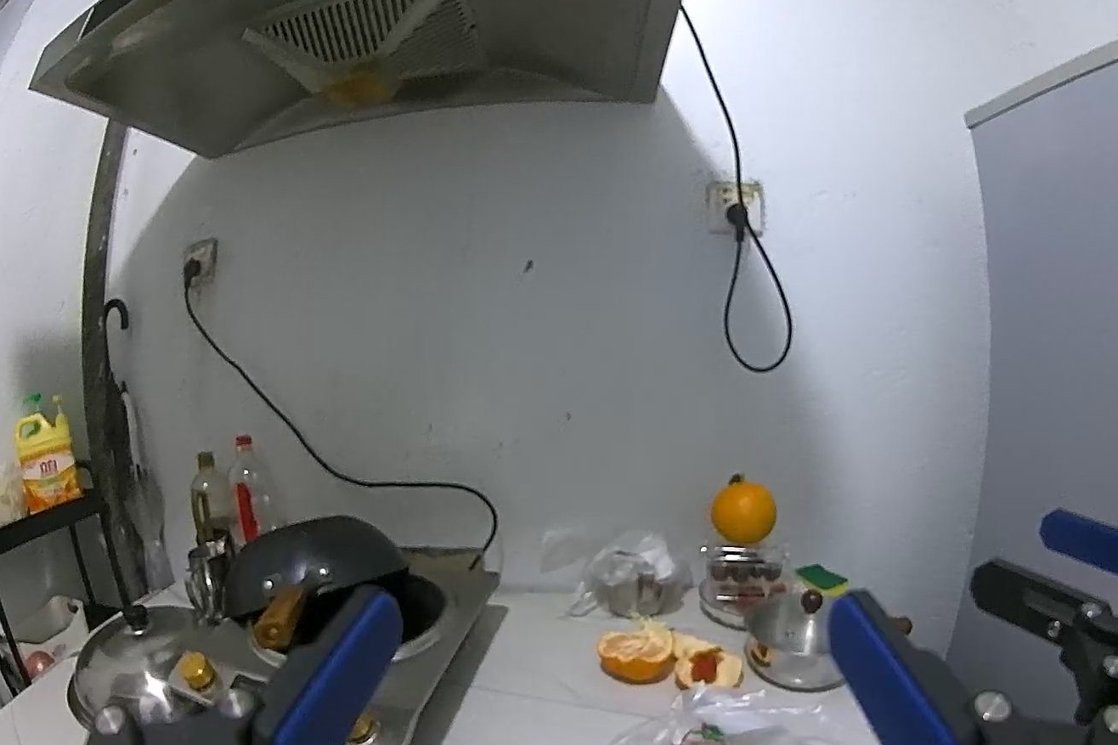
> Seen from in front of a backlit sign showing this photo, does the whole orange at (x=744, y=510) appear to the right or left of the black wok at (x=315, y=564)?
Right
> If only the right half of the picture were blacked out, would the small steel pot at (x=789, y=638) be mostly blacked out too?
Yes
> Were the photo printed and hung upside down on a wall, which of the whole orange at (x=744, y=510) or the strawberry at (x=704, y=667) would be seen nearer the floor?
The whole orange
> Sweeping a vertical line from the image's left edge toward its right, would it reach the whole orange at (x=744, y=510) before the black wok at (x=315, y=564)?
No
